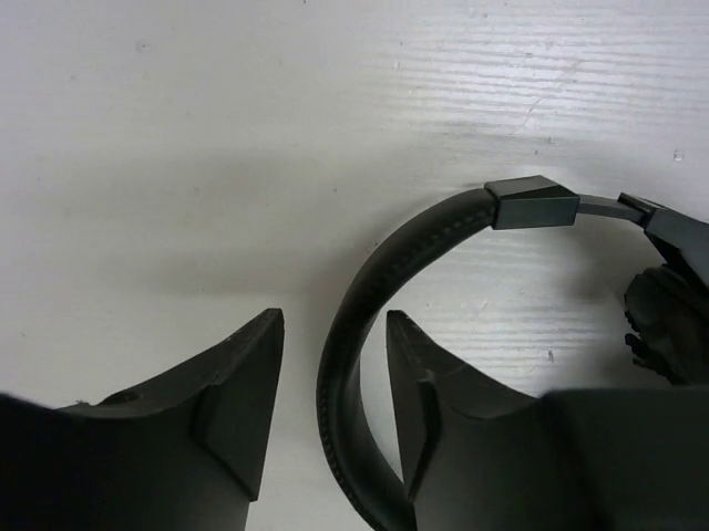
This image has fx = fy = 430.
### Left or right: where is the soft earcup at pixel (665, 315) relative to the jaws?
Right

